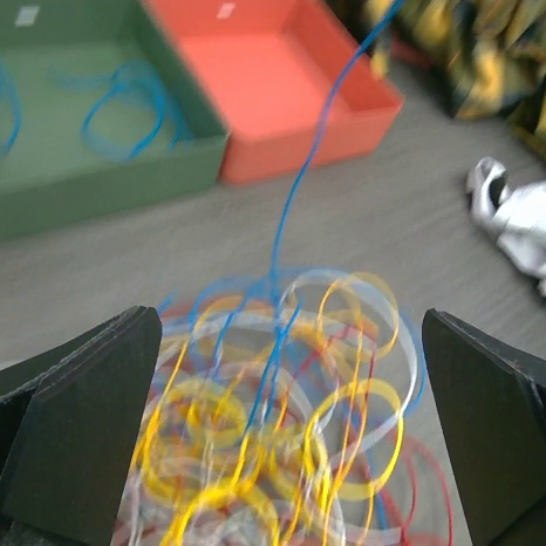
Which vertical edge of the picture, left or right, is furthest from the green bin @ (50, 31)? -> right
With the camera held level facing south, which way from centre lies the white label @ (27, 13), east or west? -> east
